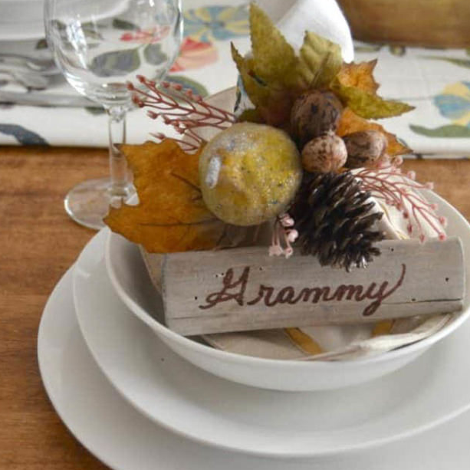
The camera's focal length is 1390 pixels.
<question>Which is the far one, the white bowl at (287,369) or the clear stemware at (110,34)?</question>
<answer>Farther: the clear stemware</answer>
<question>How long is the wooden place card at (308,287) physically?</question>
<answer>close to 0.156 meters</answer>
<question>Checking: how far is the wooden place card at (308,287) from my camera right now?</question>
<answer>Close to 0.720 meters.</answer>
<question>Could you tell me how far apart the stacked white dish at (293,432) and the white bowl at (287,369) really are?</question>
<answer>About 0.037 meters apart.</answer>
